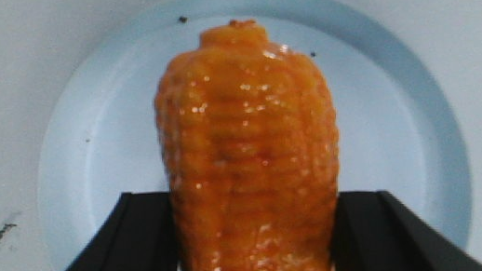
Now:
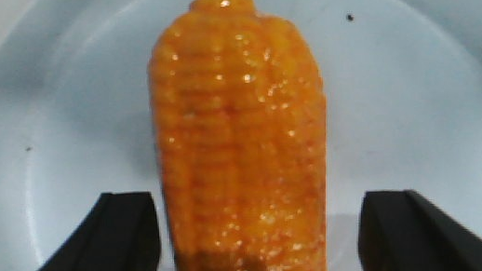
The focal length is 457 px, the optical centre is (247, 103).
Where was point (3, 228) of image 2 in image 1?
[68, 198]
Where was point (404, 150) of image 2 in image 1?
[352, 147]
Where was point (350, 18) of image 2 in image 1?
[313, 54]
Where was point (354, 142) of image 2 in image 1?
hidden
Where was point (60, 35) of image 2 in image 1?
[114, 63]
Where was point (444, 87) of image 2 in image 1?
[379, 103]
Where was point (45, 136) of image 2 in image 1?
[100, 133]
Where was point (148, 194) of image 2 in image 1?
on the gripper
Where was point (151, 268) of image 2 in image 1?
on the gripper
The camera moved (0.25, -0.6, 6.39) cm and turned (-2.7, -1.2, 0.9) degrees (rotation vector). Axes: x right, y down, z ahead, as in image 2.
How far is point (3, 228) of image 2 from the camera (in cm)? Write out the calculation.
Match in image 1: (68, 198)
Lens distortion: small
Without the rotation = (68, 198) rotated by (2.7, 1.2, -0.9) degrees = (82, 178)
Parallax in x = 82 - 3 = 79 px
Pixels from centre = 82 - 247 = -165 px
Depth = (focal length * move right - pixels from centre * move ahead) / parallax = (457 * 0.25 - (-165) * 6.39) / 79 = (114.25 - (-1054.35)) / 79 = 1168.6 / 79 = 14.8 cm
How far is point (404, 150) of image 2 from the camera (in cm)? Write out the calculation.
Match in image 1: (352, 147)
Lens distortion: small
Without the rotation = (352, 147) rotated by (2.7, 1.2, -0.9) degrees = (362, 124)
Parallax in x = 362 - 404 = -42 px
Pixels from centre = 362 - 247 = 115 px
Depth = (focal length * move right - pixels from centre * move ahead) / parallax = (457 * 0.25 - 115 * 6.39) / (-42) = (114.25 - 734.85) / (-42) = -620.6 / (-42) = 14.8 cm
